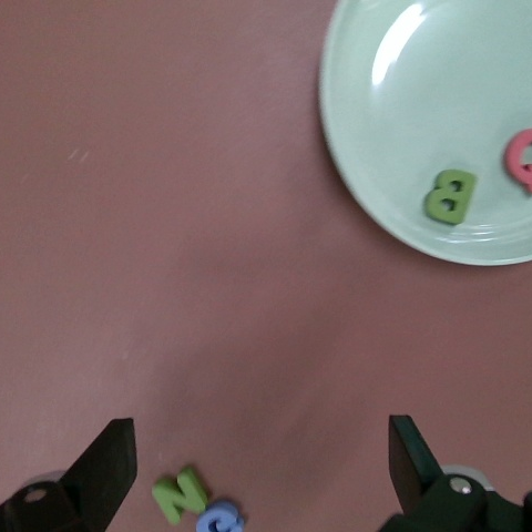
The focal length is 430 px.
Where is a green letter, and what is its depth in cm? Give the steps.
Pixel: (449, 200)
Edges: (441, 221), (458, 170)
Size in the image = sqrt((458 - 441)**2 + (221 - 170)**2) = 54 px
True size ~ 3.2 cm
Distance = focal length * true size / size in the image = 430 * 3.2 / 54 = 25.5 cm
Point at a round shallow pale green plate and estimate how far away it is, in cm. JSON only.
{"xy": [432, 83], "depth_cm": 25.3}
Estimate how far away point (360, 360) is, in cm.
28.7
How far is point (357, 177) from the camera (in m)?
0.246
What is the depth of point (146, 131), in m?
0.259
